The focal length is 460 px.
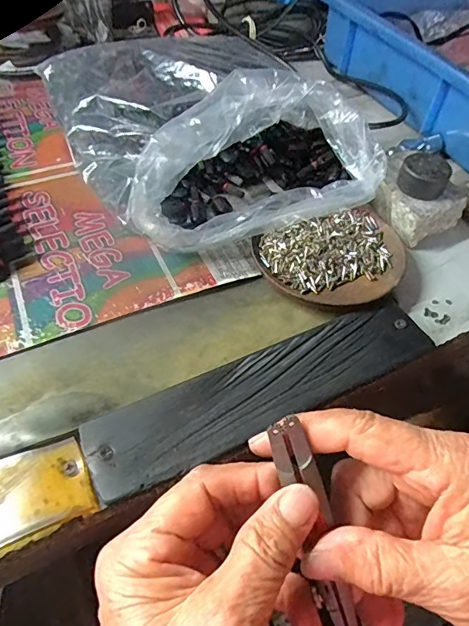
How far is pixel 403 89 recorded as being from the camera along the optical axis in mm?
481

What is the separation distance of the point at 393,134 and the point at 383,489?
415 mm

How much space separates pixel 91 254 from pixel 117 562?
244 millimetres

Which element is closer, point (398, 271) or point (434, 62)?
point (398, 271)

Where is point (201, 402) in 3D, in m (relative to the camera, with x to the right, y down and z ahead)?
(-0.019, 0.053, 0.270)

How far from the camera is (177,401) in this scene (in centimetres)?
27.0

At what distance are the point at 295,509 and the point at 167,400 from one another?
0.387ft

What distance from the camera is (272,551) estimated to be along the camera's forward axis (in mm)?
162

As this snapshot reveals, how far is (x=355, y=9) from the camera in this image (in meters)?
0.49

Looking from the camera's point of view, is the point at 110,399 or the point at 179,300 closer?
the point at 110,399

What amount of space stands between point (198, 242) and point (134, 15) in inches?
16.51

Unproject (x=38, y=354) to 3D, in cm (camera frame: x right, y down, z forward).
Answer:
(-12.8, 2.7, 29.6)

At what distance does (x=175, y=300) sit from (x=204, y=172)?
0.14 meters

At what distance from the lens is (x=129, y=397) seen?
0.28 m

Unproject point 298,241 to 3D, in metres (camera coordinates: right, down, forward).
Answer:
(0.049, -0.055, 0.346)

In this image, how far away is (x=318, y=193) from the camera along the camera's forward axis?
0.38 meters

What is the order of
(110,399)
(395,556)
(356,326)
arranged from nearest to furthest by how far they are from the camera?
(395,556) → (110,399) → (356,326)

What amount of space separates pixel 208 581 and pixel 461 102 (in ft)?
1.45

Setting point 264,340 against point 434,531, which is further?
point 264,340

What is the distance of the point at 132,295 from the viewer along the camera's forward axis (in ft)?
1.08

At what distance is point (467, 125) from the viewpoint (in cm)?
42.5

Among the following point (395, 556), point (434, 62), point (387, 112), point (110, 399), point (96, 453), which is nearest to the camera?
point (395, 556)

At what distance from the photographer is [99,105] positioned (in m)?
0.41
